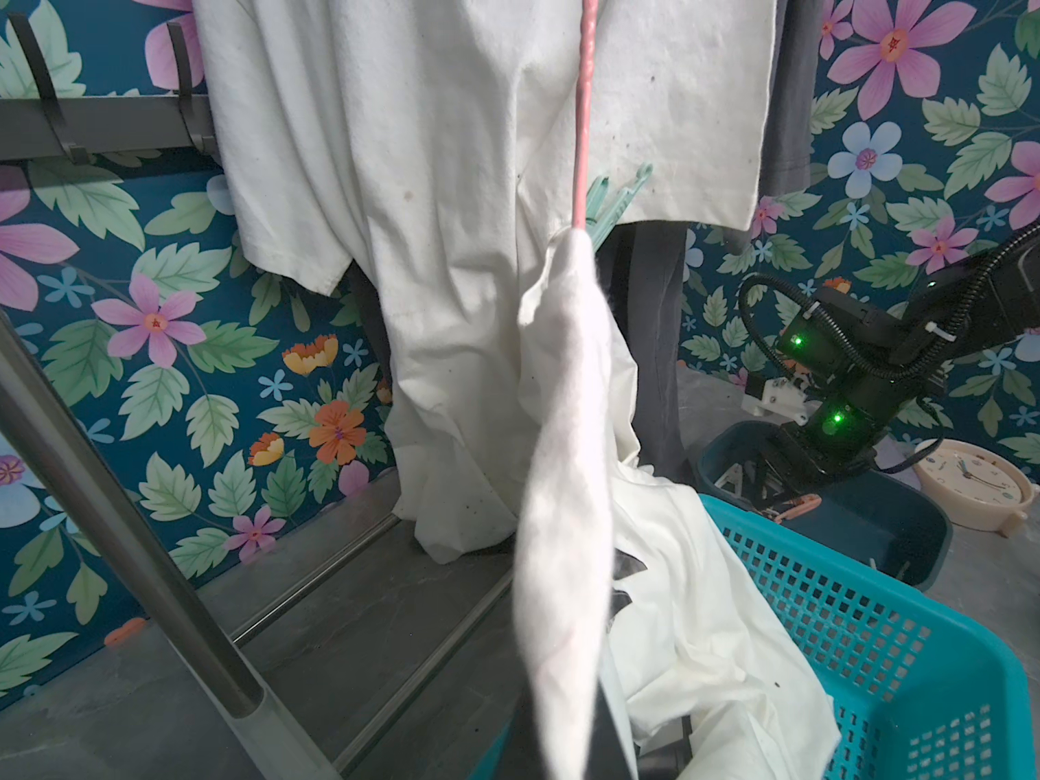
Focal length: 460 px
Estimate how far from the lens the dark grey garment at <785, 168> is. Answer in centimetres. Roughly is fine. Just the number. 34
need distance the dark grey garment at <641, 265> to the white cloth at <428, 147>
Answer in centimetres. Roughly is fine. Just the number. 19
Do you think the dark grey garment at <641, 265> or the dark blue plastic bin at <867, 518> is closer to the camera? dark grey garment
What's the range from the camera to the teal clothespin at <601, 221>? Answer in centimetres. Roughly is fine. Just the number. 31
